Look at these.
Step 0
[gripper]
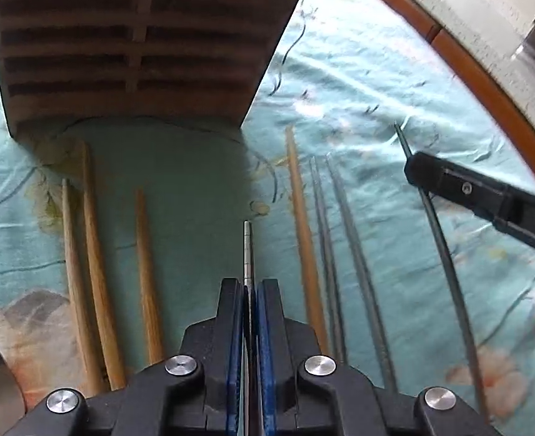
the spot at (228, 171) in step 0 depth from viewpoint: 168 millimetres.
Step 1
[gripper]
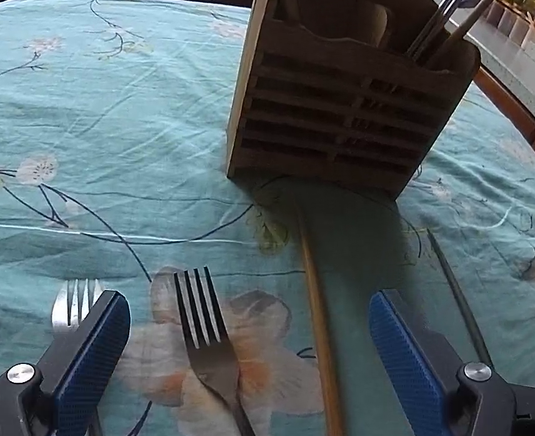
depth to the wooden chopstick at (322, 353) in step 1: 180 millimetres.
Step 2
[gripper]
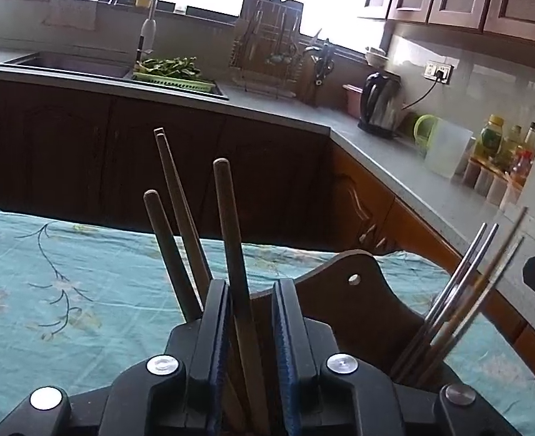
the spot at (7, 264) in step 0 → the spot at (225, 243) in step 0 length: 81 millimetres.
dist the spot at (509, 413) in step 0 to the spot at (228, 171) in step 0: 176 millimetres.
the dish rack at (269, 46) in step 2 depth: 1371 millimetres.
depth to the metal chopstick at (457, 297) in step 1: 222 millimetres.
